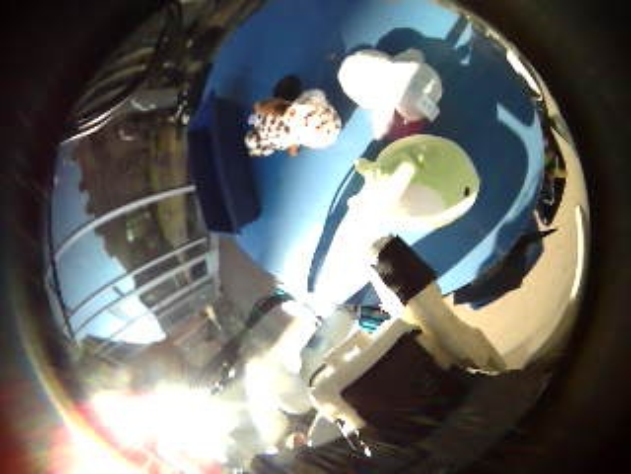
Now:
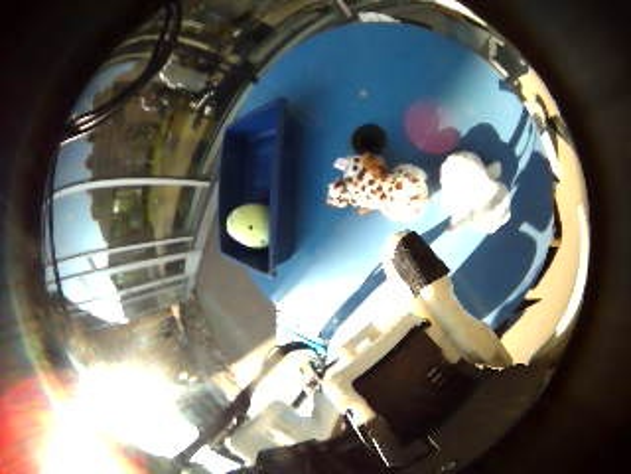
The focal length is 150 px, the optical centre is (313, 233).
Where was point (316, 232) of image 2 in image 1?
[270, 188]
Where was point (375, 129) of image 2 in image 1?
[290, 80]
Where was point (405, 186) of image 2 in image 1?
[299, 111]
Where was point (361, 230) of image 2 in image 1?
[299, 170]
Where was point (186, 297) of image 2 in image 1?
[215, 296]
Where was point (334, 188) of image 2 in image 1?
[249, 140]
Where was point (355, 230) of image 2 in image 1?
[294, 172]
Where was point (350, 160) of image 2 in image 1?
[258, 113]
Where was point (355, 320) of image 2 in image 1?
[326, 267]
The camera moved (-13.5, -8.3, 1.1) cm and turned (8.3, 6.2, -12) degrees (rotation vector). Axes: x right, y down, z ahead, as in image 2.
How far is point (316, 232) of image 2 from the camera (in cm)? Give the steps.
Same point in image 1: (270, 188)
Lens distortion: small
With the camera's turn undone = (270, 188) rotated by (-8.3, -6.2, 12) degrees = (262, 200)
Parallax in x = 262 − 316 = -54 px
Pixels from centre = 262 − 313 = -51 px
Depth = (focal length × move right − pixels from centre × move ahead) ÷ parallax = (150 × (-13.5) − (-51) × 1.1) ÷ (-54) = (-2025 − (-56.1)) ÷ (-54) = -1968.9 ÷ (-54) = 36.5 cm
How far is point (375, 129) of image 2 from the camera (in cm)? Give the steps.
Same point in image 1: (290, 80)
Lens distortion: too large to triangulate
Depth by eye ≈ 25.1 cm
